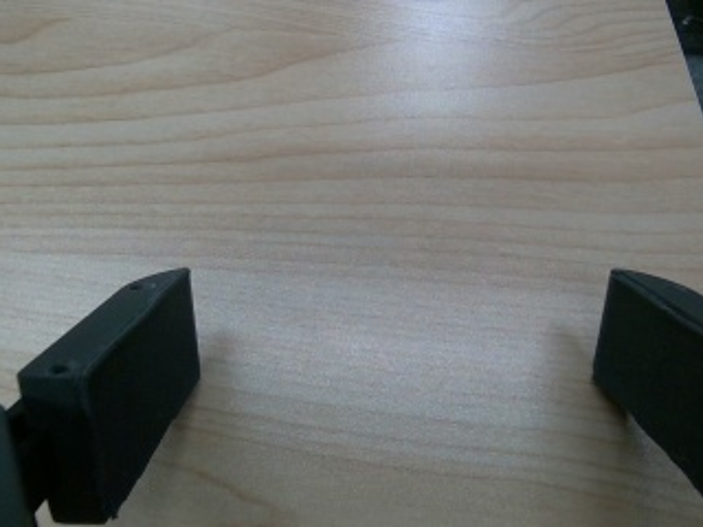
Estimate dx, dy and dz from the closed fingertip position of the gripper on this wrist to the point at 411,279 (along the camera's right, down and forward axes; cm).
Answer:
(0.4, -0.2, 0.2)

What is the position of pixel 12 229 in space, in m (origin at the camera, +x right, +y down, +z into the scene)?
(-0.086, -0.009, 0.122)

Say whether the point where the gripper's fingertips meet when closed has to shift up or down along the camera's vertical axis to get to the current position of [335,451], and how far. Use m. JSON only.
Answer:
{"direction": "down", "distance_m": 0.032}

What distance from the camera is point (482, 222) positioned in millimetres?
122

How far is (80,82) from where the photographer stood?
145 mm

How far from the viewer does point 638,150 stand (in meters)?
0.132

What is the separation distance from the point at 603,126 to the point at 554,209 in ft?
0.115

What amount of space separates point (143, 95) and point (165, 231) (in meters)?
0.050

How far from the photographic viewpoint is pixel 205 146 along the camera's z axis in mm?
134

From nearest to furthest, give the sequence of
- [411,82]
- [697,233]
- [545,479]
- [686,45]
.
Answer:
1. [545,479]
2. [697,233]
3. [411,82]
4. [686,45]

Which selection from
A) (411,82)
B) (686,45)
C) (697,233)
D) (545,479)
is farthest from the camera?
(686,45)

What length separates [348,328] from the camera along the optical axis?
4.29 inches

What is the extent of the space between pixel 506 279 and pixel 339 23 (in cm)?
10.3

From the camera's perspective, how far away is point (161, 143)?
13.4cm

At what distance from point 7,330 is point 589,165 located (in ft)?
0.497

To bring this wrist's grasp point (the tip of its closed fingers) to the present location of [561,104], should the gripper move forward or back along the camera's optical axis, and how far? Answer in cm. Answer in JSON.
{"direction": "forward", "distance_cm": 2.8}

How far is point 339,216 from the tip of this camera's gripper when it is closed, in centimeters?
2.5

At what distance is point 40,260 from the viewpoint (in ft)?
0.385

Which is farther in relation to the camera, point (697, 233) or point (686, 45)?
point (686, 45)

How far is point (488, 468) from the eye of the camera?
0.313 ft

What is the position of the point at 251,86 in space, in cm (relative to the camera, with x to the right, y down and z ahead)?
(-3.0, -5.3, 14.4)

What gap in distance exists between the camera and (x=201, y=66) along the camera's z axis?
0.486ft

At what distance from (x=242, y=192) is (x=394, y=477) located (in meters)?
0.079

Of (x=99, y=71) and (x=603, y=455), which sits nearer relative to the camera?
(x=603, y=455)

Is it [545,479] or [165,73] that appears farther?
[165,73]

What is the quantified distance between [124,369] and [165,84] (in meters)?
0.108

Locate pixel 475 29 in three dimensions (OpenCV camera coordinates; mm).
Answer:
(41, -77, 156)
